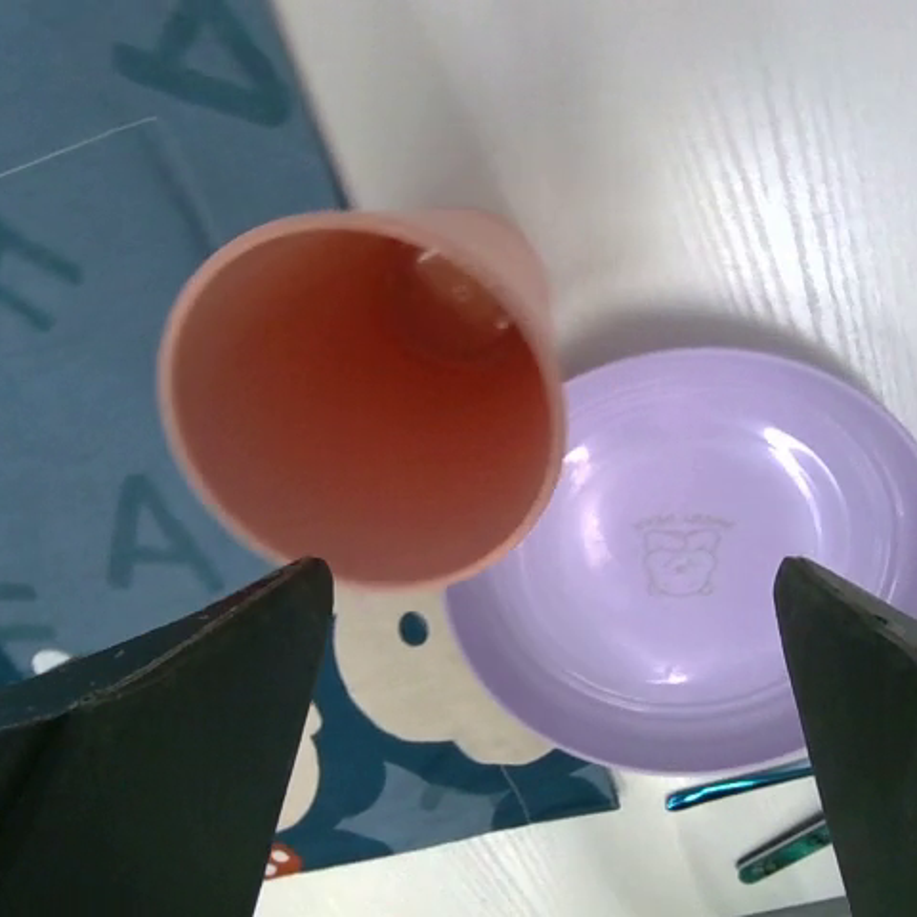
[request] find the forward offset of the plate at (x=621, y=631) from the fingertips along the tool axis
[reply] 3.1 in
[request] Looking at the gripper, is the plate off to its left or its right?
[reply] right
